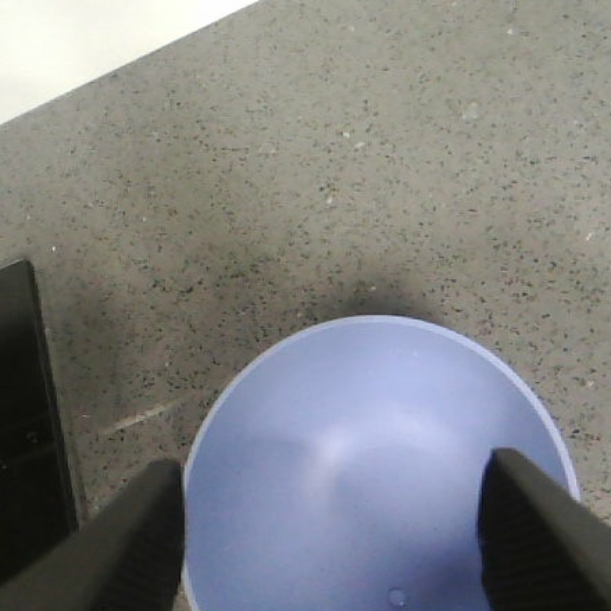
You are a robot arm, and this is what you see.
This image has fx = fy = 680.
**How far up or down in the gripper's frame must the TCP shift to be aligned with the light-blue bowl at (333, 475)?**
down 11 centimetres

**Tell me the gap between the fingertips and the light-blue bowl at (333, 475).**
21 centimetres

